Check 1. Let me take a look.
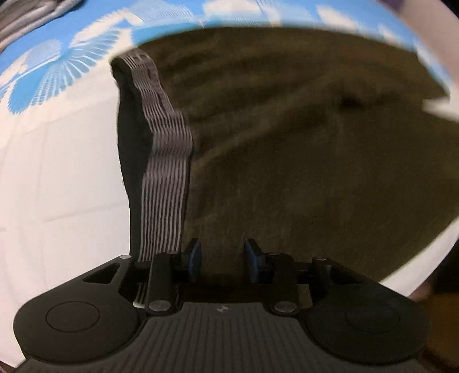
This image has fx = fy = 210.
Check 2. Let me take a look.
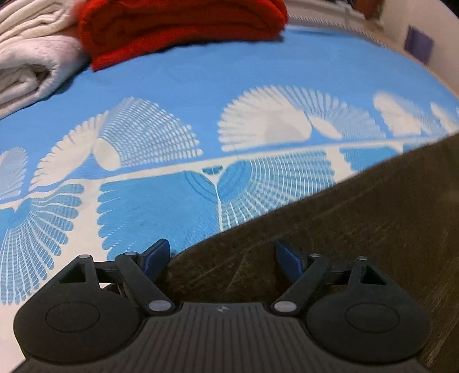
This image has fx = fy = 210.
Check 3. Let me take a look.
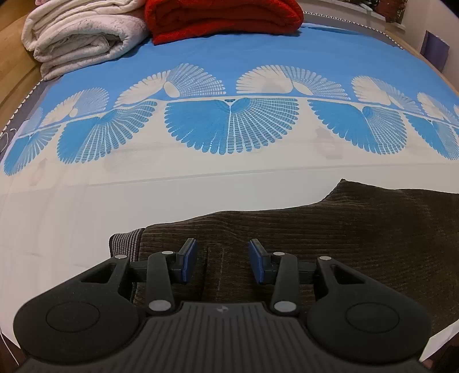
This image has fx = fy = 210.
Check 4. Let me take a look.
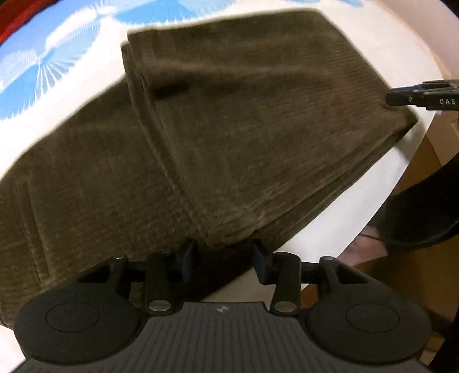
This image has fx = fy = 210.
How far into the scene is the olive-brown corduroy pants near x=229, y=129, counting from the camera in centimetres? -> Maybe 16.3 cm.
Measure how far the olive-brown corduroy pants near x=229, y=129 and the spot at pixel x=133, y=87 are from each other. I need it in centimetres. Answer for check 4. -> roughly 9.5 cm
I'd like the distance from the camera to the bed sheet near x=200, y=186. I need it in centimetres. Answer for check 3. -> I'd estimate 31.4 cm.
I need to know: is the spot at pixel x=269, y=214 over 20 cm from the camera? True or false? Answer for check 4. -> False.
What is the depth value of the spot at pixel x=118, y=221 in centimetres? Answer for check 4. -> Depth: 14.1 cm.
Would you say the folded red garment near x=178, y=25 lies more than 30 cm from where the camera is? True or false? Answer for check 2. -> True.
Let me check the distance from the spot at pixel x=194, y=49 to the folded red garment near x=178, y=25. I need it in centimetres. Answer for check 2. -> approx 8.1 cm
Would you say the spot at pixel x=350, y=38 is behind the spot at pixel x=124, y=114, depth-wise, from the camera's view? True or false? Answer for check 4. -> True.
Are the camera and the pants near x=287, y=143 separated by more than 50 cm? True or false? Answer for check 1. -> False.
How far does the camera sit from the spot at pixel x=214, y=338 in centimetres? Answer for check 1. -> The spot at pixel x=214, y=338 sits about 4.7 cm away.
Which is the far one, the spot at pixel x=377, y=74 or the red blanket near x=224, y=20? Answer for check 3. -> The red blanket near x=224, y=20 is the farther one.
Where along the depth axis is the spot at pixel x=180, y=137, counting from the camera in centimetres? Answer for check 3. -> 36.9 cm, roughly.
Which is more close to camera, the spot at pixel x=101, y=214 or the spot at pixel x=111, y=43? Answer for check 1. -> The spot at pixel x=101, y=214 is closer to the camera.
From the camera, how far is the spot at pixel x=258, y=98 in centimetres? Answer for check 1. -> It's about 21.9 cm away.
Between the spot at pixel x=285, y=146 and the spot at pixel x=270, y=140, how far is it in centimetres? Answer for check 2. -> Around 2.0 cm.
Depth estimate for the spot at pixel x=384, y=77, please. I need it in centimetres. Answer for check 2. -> 42.6 cm or so.
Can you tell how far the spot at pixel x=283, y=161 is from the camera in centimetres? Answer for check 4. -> Roughly 15.9 cm.
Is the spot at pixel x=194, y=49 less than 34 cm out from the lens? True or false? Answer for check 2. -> False.
